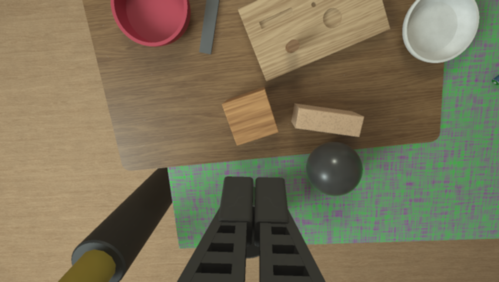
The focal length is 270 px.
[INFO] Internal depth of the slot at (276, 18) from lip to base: 0.3 cm
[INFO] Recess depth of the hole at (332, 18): 0.4 cm
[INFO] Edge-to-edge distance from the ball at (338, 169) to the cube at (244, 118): 5.7 cm
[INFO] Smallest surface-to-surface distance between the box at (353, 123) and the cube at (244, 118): 2.2 cm
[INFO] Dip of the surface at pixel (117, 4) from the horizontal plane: 87°
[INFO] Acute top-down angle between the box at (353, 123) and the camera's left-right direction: 8°
